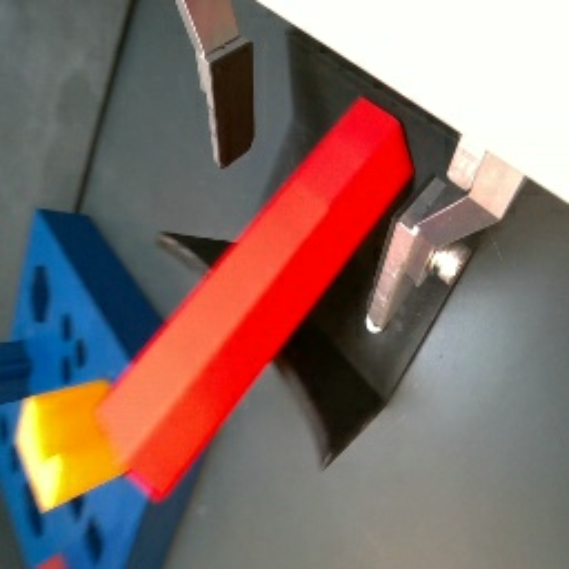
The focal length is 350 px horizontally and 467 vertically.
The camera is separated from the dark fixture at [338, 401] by 159 mm.
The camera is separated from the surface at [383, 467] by 193 mm.
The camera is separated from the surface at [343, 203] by 145 mm.
